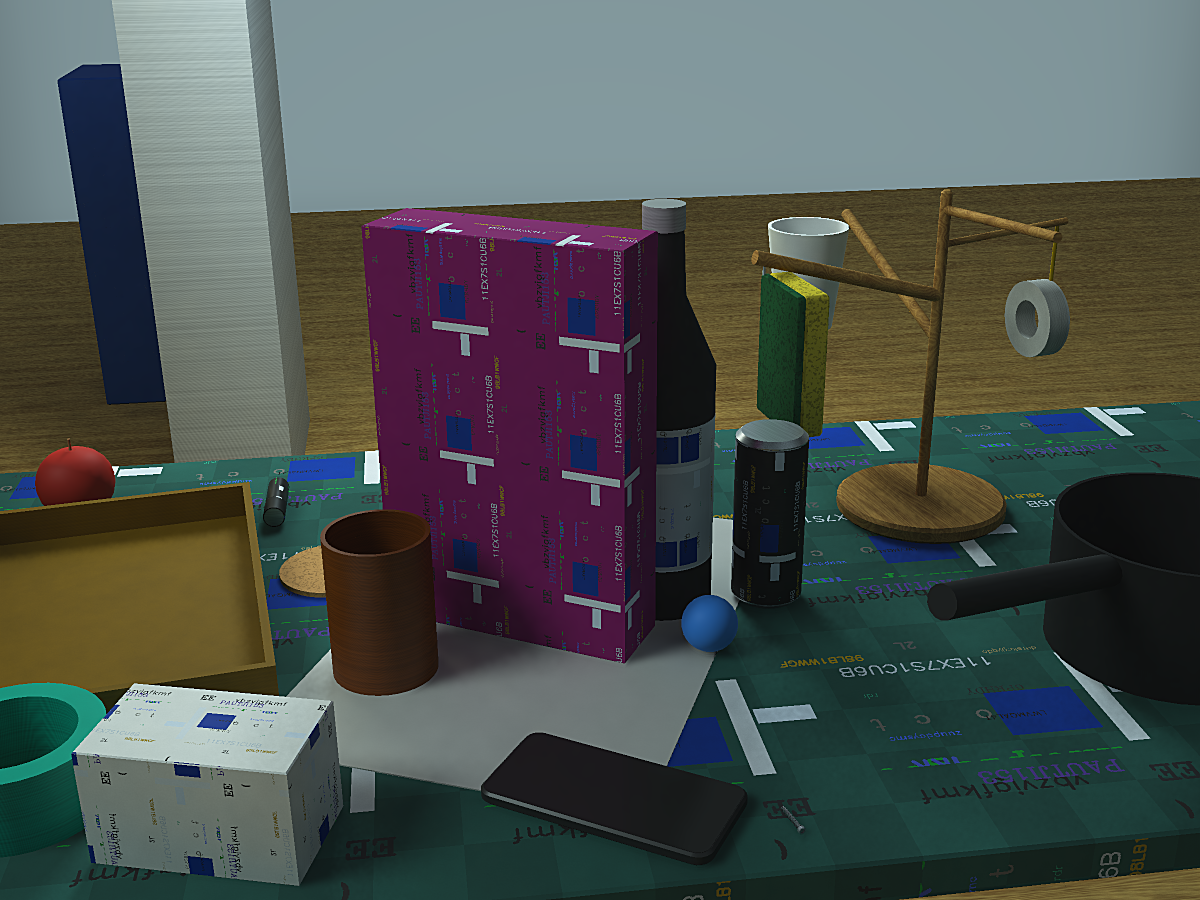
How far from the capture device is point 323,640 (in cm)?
100.1

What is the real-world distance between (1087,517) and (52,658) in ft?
2.471

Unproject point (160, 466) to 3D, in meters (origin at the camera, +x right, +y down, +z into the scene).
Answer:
(-0.412, 0.015, 1.303)

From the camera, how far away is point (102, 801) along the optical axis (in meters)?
0.756

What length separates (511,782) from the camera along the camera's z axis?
2.711ft

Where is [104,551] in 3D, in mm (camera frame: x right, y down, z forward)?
(-403, 83, 1129)

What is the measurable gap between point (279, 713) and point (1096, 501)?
0.611 meters

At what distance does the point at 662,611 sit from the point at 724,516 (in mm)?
192

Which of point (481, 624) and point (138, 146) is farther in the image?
point (138, 146)

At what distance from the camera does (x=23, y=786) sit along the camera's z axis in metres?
0.770

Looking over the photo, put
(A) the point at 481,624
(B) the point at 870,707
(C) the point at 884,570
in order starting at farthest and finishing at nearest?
(C) the point at 884,570
(A) the point at 481,624
(B) the point at 870,707

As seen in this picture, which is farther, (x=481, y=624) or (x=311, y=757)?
(x=481, y=624)

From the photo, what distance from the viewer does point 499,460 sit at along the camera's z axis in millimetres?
947

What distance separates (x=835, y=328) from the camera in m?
3.900

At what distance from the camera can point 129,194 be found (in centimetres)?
319.8

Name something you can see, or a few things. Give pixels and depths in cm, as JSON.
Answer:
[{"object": "ball", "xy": [709, 623], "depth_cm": 95.7}]

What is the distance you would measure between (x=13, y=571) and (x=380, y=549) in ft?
1.111

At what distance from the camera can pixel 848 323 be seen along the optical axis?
3942mm
